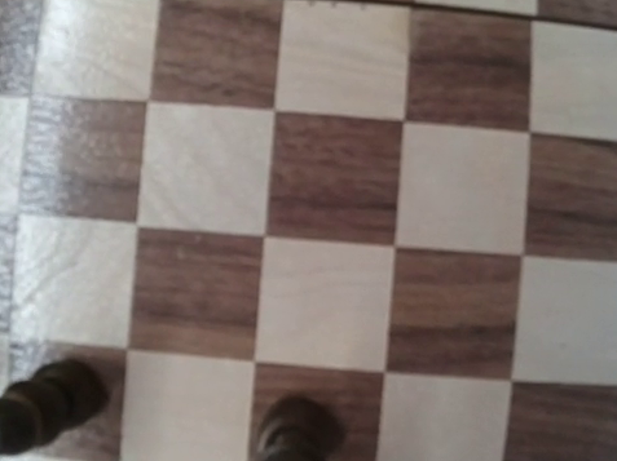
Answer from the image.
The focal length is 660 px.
Input: How far does the point at x=285, y=315 lie from the point of view of this shot?
Output: The point at x=285, y=315 sits about 0.153 m away.
Input: How far does the board at x=334, y=174 lie from the point of view of this shot?
Output: The board at x=334, y=174 sits about 0.154 m away.
Input: How far does the point at x=586, y=101 lie from the point of view of this shot?
Output: The point at x=586, y=101 sits about 0.154 m away.
Input: How far does the point at x=212, y=168 lie from the point of view of this shot?
Output: The point at x=212, y=168 sits about 0.154 m away.
